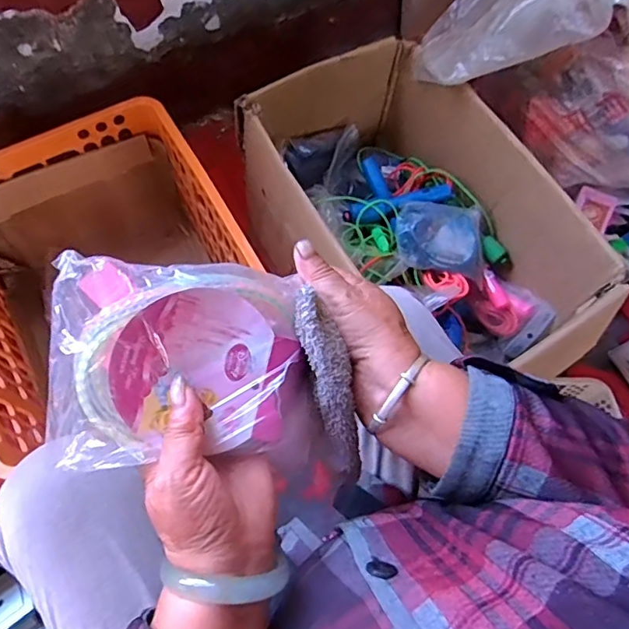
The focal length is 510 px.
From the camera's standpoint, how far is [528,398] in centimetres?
32.8

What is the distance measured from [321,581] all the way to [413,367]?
0.470 ft

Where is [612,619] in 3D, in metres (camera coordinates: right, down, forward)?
(0.109, 0.112, 0.188)

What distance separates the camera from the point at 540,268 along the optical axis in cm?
83.9

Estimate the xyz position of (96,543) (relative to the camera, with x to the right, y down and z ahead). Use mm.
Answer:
(-168, 177, 380)

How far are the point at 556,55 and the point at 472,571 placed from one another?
0.866 metres

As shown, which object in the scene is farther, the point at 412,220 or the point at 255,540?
the point at 412,220

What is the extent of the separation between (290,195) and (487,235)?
1.146ft

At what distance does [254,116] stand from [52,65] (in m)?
0.413

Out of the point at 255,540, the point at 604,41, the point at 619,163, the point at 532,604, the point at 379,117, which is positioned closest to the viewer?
the point at 532,604

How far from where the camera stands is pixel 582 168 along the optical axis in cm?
92.4

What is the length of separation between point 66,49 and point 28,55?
0.065m

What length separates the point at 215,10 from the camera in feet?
3.329

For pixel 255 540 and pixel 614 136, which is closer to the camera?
pixel 255 540

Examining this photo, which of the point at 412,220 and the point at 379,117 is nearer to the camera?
the point at 412,220

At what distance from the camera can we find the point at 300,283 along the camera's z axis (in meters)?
0.358

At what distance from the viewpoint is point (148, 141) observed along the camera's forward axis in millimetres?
858

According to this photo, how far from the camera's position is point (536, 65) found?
89.8cm

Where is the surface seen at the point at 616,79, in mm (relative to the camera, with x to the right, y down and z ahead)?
(432, -335, 779)

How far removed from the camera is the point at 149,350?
0.292 m

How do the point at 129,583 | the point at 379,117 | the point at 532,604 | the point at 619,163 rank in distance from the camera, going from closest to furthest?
1. the point at 532,604
2. the point at 129,583
3. the point at 619,163
4. the point at 379,117

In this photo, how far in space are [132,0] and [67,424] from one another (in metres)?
0.880

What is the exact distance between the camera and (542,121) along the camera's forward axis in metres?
0.902
